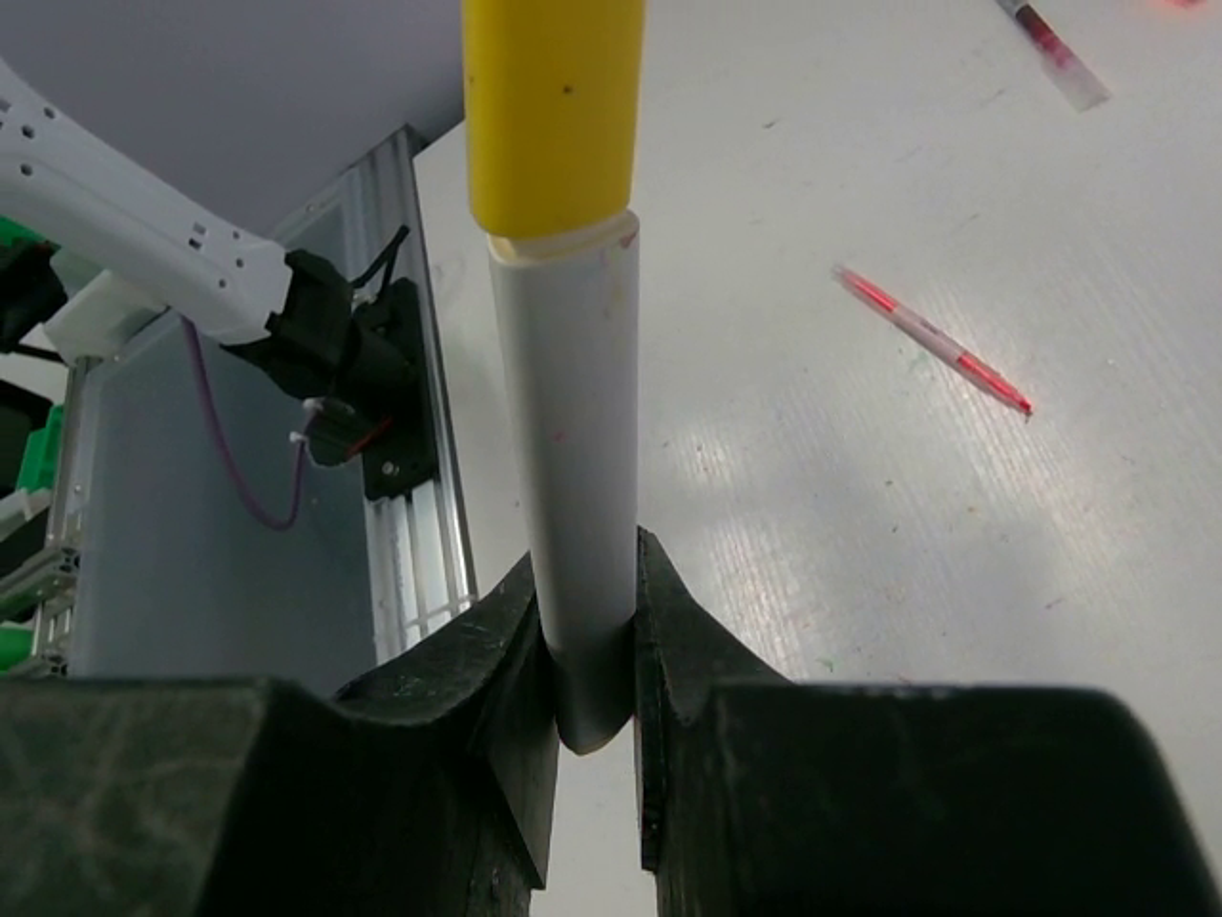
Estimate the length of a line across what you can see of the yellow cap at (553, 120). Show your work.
True span ≈ 1.3 cm
Edge pixels: (466, 120), (636, 120)
Span in the image = 636 − 466 = 170 px
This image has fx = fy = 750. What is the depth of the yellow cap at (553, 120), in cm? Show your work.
Distance = focal length × true span ÷ span in the image = 750 × 1.3 ÷ 170 = 5.7 cm
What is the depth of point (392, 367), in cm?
58.9
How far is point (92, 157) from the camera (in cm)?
39.3
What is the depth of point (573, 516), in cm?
8.3
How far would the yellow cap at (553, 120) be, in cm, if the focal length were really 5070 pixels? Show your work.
Distance = focal length × true span ÷ span in the image = 5070 × 1.3 ÷ 170 = 38.8 cm
